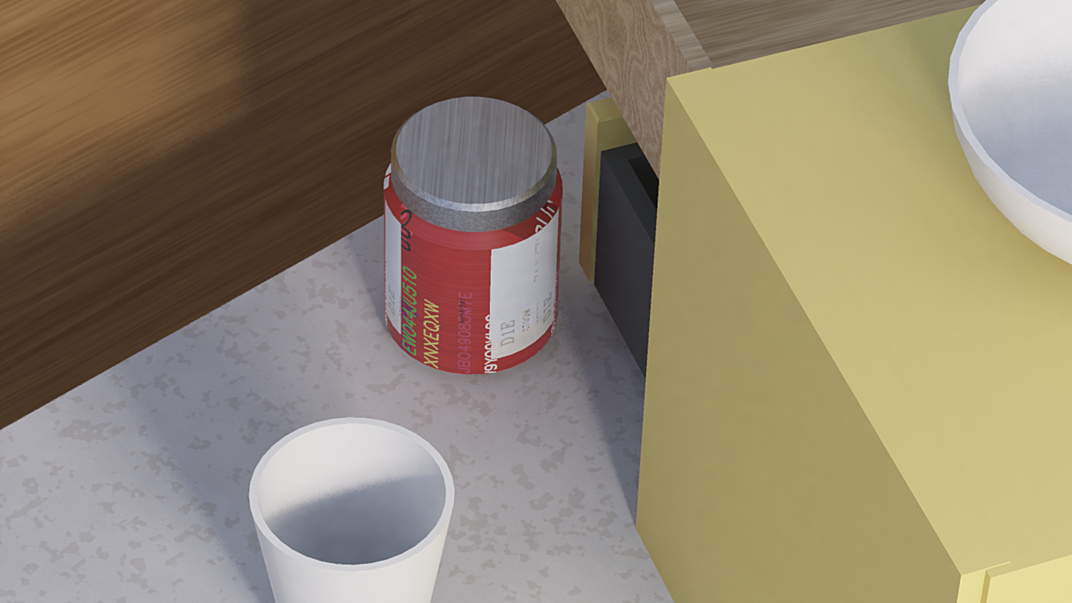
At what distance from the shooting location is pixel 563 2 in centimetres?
150.5

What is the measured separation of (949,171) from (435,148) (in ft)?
0.89

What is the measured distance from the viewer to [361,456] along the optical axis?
4.687 feet

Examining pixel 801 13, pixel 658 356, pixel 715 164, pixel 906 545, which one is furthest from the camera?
pixel 801 13

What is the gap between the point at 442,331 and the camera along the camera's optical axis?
1521 millimetres

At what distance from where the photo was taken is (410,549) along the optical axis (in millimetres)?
1377

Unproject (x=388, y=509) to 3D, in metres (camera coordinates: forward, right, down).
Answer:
(1.440, -0.055, 0.078)

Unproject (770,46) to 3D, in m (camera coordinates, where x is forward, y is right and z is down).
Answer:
(1.493, 0.091, -0.099)

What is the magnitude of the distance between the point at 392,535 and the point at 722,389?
16.6 centimetres

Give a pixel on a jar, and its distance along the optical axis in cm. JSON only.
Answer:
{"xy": [472, 236], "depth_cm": 148.5}

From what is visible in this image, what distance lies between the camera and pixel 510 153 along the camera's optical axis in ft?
4.90

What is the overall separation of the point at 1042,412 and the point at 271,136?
2.129ft

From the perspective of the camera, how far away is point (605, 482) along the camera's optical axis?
59.27 inches

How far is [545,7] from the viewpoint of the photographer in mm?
1877

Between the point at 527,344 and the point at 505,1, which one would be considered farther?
the point at 505,1

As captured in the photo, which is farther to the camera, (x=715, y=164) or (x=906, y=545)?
(x=715, y=164)

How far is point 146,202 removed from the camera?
175.6 centimetres

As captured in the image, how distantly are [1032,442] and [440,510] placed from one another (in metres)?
0.28
